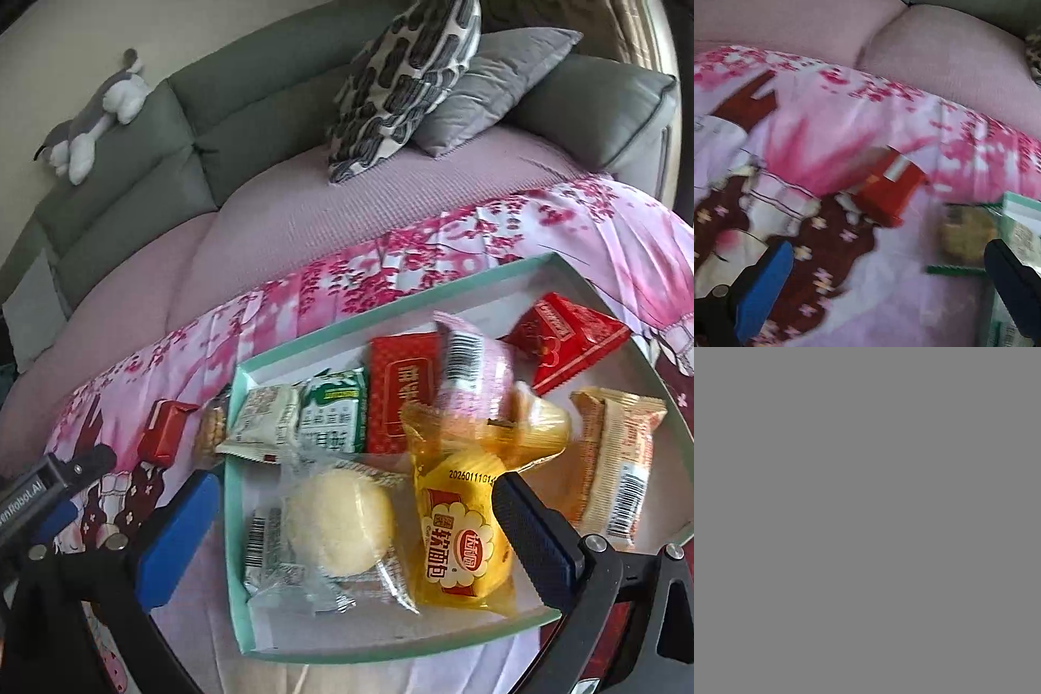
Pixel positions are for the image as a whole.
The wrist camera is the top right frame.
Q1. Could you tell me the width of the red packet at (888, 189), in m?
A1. Probably around 0.045 m.

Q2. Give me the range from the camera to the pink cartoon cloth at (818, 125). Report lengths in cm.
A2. The pink cartoon cloth at (818, 125) sits about 26.2 cm away.

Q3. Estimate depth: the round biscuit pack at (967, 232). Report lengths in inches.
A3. Depth: 8.0 in.

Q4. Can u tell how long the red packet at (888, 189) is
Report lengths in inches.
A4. I make the red packet at (888, 189) about 2.6 in.

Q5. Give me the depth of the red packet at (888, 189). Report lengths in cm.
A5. About 21.3 cm.

